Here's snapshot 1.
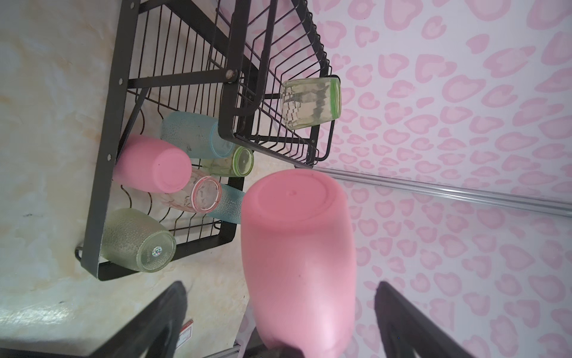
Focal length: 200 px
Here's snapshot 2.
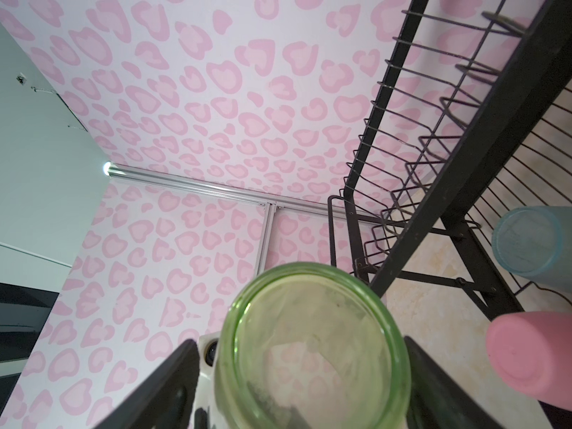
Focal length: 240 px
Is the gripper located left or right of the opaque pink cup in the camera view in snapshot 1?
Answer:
right
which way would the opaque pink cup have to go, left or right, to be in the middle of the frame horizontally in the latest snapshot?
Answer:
left
